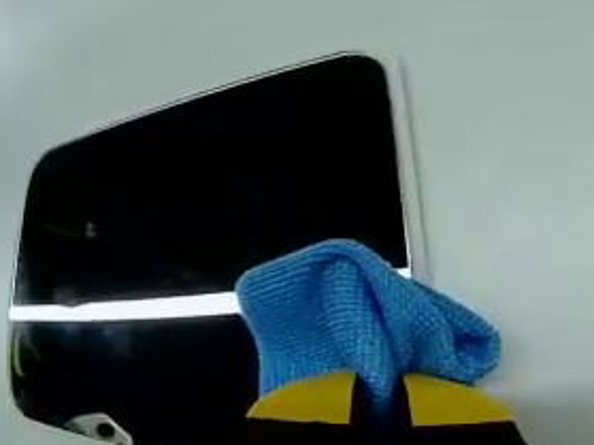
- estimated depth of the point at (465, 233) (cm): 14.2
- the point at (531, 3) depth (from camera) (cm): 15.3
- the point at (524, 33)/the point at (275, 1) farther from lens: point at (275, 1)
- depth of the point at (28, 37) (cm): 34.3
- camera depth of the point at (139, 107) (cm): 22.8
- distance the point at (139, 107) to the point at (401, 45) (cm): 14.2
- distance camera to the point at (401, 45) (cm): 17.2
